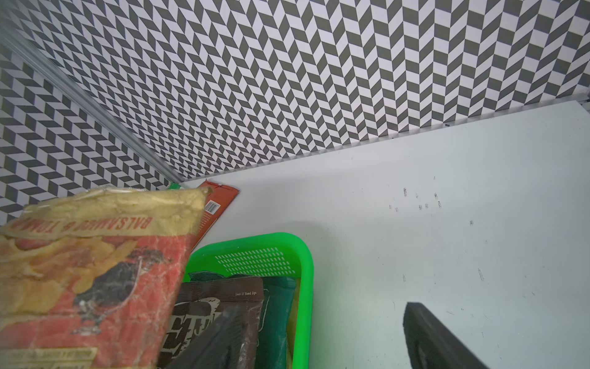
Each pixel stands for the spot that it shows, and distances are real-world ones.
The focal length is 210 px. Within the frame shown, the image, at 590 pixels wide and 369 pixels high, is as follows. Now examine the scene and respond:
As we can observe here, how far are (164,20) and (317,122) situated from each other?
37.7 centimetres

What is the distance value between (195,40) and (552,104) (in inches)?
29.61

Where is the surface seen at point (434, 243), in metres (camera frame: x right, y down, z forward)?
(0.221, 0.086, 0.313)

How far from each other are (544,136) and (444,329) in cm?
51.4

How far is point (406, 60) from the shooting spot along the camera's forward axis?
40.4 centimetres

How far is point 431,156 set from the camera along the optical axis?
421 millimetres

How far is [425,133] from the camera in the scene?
1.520 ft

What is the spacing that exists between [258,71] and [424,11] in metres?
0.334

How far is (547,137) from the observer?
13.96 inches

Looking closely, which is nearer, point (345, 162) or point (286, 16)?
point (286, 16)

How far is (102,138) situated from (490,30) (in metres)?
0.996

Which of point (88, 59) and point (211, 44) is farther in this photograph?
point (88, 59)

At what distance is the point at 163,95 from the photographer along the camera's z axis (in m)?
0.588

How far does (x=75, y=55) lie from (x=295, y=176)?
0.614 metres

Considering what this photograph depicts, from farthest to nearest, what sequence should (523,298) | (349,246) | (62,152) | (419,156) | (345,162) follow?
(62,152), (345,162), (419,156), (349,246), (523,298)

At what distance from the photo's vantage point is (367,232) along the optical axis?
0.368 metres

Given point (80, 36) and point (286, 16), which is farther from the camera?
point (80, 36)

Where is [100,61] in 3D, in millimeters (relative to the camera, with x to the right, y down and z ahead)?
(-483, -283, 553)

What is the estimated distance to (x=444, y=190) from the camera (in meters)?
0.362

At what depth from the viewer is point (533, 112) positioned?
0.401 metres

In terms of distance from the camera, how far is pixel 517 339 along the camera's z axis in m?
0.212

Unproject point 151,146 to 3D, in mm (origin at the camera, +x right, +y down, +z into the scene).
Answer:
(-495, -122, 752)

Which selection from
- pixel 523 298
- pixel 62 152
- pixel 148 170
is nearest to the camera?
pixel 523 298
